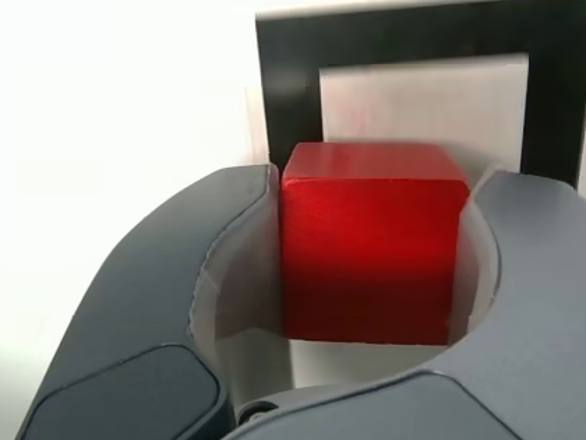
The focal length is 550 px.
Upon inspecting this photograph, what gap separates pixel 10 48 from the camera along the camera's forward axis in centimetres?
17.2

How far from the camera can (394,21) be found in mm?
158

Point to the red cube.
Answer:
(374, 252)

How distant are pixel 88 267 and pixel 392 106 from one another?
125 millimetres

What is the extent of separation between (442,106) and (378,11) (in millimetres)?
34

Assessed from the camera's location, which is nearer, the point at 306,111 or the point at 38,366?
the point at 306,111

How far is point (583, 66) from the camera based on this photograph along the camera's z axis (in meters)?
0.16

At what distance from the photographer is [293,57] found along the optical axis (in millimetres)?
165

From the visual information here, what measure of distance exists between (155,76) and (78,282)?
87 millimetres

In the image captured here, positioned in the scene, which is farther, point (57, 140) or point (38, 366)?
point (38, 366)

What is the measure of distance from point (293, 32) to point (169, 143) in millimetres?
54

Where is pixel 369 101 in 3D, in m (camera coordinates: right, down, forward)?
(0.023, -0.037, 0.169)

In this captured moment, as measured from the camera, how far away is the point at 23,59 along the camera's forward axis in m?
0.17

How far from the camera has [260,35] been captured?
6.43 inches

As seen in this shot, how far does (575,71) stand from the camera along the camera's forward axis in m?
0.16

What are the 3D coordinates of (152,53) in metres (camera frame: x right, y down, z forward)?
(-0.044, -0.052, 0.168)

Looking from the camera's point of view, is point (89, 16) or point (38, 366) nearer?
point (89, 16)

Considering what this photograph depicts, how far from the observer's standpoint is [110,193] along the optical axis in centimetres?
18.9
